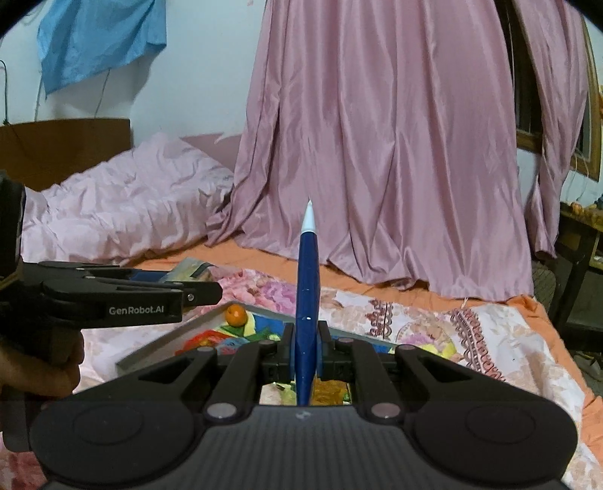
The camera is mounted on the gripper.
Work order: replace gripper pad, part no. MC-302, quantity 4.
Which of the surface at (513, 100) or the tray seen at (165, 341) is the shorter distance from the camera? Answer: The tray seen at (165, 341)
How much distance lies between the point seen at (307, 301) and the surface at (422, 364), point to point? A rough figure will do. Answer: 6 cm
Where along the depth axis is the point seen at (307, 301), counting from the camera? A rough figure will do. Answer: 13 cm
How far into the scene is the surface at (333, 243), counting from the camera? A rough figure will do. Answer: 88 cm
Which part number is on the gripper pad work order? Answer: The part number is MC-302.
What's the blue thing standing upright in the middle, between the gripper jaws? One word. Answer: Pen
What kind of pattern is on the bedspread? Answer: Floral print
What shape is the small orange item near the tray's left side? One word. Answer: Round
